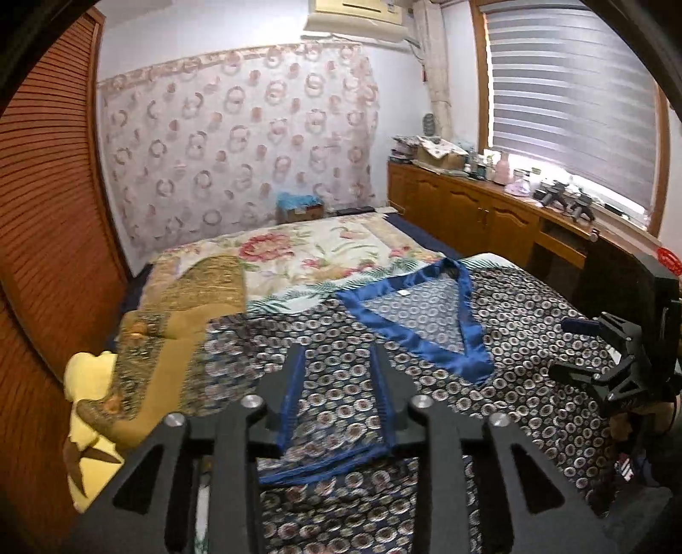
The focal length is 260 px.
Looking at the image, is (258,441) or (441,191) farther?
(441,191)

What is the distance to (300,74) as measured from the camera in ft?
5.157

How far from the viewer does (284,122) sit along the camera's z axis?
1755 millimetres

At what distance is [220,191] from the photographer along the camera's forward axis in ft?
5.968

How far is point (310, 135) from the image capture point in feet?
6.156

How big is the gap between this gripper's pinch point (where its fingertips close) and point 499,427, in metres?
0.088

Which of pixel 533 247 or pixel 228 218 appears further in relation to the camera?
pixel 228 218

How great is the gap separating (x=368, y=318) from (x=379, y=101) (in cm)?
228.6

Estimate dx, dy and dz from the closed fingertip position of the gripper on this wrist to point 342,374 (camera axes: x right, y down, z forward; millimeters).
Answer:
(4, 71, 158)

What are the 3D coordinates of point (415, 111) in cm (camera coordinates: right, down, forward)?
(74.2, -165.5, 206.3)

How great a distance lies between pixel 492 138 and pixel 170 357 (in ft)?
7.561

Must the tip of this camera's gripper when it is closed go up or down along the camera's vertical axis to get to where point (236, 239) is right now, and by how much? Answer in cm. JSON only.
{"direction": "up", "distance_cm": 27.3}

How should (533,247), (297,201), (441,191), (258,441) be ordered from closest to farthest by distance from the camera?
(258,441) < (533,247) < (441,191) < (297,201)

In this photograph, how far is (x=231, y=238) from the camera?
53.66 inches

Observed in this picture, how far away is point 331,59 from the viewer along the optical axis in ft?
5.122

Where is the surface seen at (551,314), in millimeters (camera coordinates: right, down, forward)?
(364, 55, 336)

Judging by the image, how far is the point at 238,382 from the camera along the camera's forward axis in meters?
0.231

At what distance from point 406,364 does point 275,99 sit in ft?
6.866

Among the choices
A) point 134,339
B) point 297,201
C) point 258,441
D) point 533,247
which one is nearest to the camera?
point 258,441

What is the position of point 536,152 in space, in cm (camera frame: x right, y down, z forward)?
(138.6, -91.4, 127.4)

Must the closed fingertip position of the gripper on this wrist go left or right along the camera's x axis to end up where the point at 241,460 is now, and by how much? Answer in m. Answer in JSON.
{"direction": "left", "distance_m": 0.023}

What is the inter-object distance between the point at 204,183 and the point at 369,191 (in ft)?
4.685

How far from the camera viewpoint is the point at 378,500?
6.29 inches

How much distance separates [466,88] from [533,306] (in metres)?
2.127

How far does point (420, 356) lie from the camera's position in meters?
0.308

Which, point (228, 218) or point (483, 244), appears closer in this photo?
point (483, 244)

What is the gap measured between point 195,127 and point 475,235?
215.2cm
